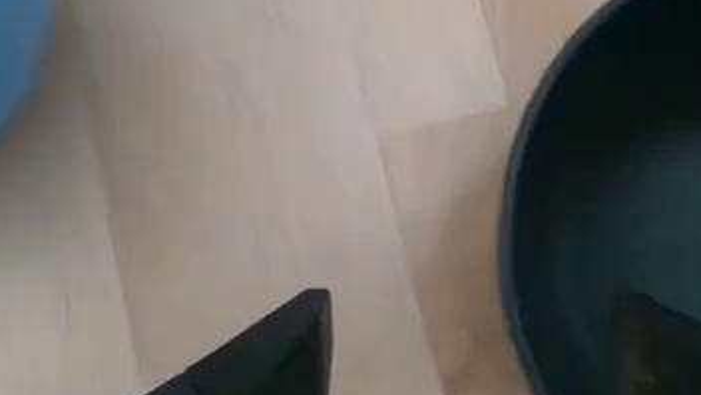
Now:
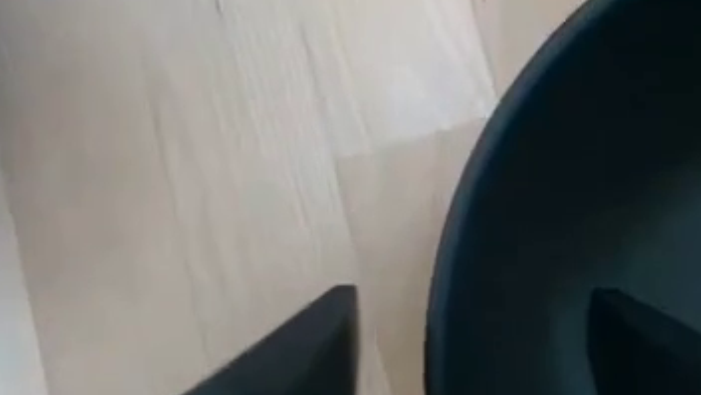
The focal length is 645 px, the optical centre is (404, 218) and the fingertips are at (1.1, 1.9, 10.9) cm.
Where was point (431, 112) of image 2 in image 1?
[453, 99]
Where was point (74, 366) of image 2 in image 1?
[154, 322]
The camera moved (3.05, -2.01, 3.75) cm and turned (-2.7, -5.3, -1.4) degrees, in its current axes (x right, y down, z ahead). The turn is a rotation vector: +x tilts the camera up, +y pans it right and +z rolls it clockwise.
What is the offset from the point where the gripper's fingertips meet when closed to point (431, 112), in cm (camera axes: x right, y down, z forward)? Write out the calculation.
In image 1: (453, 99)
Lens distortion: small
Without the rotation = (453, 99) rotated by (2.7, 5.3, 1.4) degrees = (518, 68)
Shift in x = 518 - 431 = 87 px
Pixels from centre = 518 - 404 = 114 px
Depth = (focal length * move right - pixels from centre * move ahead) / shift = (645 * 3.05 - 114 * 3.75) / 87 = (1967.25 - 427.5) / 87 = 1539.75 / 87 = 17.7 cm
Right of the camera = (x - centre x) * depth / focal length = (431 - 404) * 17.7 / 645 = 0.7 cm
Down from the camera = (y - centre y) * depth / focal length = (112 - 218) * 17.7 / 645 = -2.9 cm
Offset = (right, down, depth) - fingertips = (0.7, -2.9, 17.7) - (1.1, 1.9, 10.9) = (-0.4, -4.8, 6.8) cm
Between the fingers? no
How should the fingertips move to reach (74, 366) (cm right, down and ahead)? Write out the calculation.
In image 1: (154, 322)
Lens distortion: small
Without the rotation = (154, 322) rotated by (2.7, 5.3, 1.4) degrees = (220, 283)
Shift in x = 220 - 74 = 146 px
Pixels from centre = 220 - 404 = -184 px
Depth = (focal length * move right - pixels from centre * move ahead) / shift = (645 * 3.05 - (-184) * 3.75) / 146 = (1967.25 - (-690)) / 146 = 2657.25 / 146 = 18.2 cm
Right of the camera = (x - centre x) * depth / focal length = (74 - 404) * 18.2 / 645 = -9.3 cm
Down from the camera = (y - centre y) * depth / focal length = (366 - 218) * 18.2 / 645 = 4.2 cm
Offset = (right, down, depth) - fingertips = (-9.3, 4.2, 18.2) - (1.1, 1.9, 10.9) = (-10.4, 2.3, 7.3) cm
Between the fingers? no
